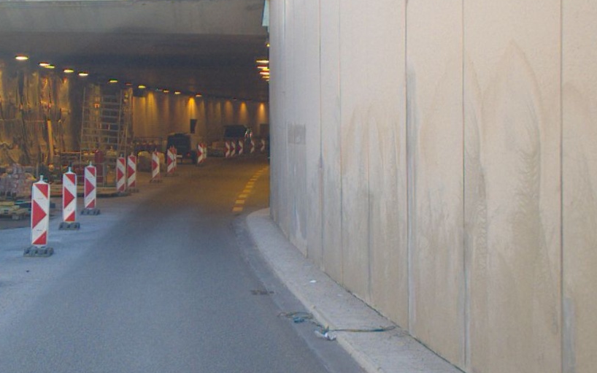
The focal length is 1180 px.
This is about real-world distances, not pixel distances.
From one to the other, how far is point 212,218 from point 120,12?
542cm

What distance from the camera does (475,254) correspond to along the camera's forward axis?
8.75m

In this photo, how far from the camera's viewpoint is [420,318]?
10627 millimetres

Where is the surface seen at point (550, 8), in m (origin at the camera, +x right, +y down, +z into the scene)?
(1.46, -0.99, 7.11)

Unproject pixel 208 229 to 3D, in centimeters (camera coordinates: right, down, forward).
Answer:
(-196, 89, 2561)

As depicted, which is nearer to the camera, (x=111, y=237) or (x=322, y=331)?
(x=322, y=331)

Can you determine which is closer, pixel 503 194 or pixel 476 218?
pixel 503 194

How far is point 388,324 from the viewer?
1148cm

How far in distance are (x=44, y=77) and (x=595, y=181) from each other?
42248mm

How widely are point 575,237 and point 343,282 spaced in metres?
8.47

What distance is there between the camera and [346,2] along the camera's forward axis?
14.4 m

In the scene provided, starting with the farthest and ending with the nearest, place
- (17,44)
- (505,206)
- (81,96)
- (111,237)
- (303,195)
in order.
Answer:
(81,96) > (17,44) > (111,237) > (303,195) > (505,206)

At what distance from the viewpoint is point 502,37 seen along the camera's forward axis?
26.1 ft

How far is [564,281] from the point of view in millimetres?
6977

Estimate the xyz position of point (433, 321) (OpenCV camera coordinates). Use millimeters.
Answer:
(1118, 1087, 10146)

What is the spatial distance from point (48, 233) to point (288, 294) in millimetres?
10386

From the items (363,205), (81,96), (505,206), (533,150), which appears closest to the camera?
(533,150)

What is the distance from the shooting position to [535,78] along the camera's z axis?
24.0ft

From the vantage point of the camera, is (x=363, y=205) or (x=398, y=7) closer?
(x=398, y=7)

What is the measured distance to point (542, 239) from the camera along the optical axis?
7.34 m

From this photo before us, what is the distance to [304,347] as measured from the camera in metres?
10.7

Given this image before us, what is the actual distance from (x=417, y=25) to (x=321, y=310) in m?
3.61

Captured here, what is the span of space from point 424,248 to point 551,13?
362cm
